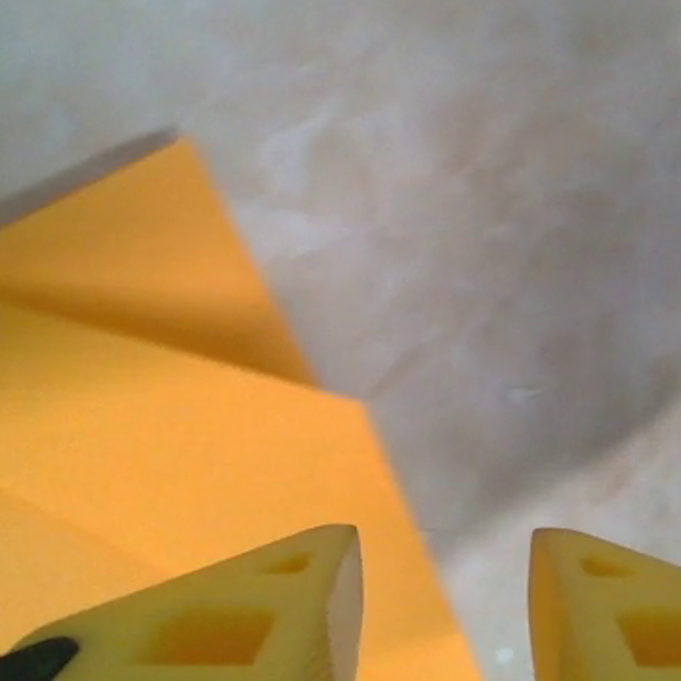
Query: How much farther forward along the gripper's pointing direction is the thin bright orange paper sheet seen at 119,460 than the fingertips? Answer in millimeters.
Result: ~48 millimeters
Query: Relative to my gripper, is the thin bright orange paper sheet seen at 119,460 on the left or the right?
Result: Left
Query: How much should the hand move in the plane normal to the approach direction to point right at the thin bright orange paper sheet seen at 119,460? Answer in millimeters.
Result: 65 millimeters to the left / 23 millimeters down
